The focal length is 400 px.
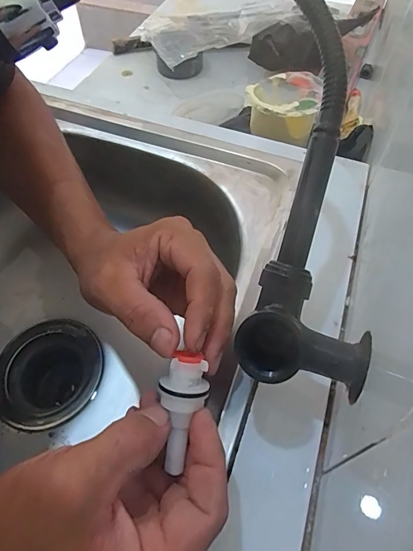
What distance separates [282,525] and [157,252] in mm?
168

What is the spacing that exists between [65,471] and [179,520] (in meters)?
0.058

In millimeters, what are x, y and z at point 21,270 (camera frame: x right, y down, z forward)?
(-222, -9, 479)

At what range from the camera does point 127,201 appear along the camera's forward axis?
473mm

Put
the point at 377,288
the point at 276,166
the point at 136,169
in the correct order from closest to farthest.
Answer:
1. the point at 377,288
2. the point at 276,166
3. the point at 136,169

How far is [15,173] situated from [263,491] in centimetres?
30.7

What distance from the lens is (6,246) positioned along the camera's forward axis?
47.3cm

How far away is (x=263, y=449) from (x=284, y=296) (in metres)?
0.097

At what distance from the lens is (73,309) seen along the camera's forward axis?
0.492m

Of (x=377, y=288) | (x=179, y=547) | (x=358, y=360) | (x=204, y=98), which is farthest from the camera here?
(x=204, y=98)

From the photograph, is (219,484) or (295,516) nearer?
(219,484)

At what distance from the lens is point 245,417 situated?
0.909ft

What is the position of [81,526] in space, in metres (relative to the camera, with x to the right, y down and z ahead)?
(-0.051, 0.100, 0.180)

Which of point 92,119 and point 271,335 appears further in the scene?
point 92,119

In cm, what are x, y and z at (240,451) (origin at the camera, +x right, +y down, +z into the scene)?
(2.1, 10.5, 26.5)

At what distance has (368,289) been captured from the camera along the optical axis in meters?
0.331

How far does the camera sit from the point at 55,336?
17.59 inches

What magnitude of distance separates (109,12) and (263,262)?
1.979 meters

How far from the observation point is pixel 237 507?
0.249m

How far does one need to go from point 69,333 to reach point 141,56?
0.572 metres

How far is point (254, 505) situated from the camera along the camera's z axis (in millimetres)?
249

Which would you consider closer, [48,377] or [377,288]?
[377,288]

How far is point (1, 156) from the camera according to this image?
347 mm
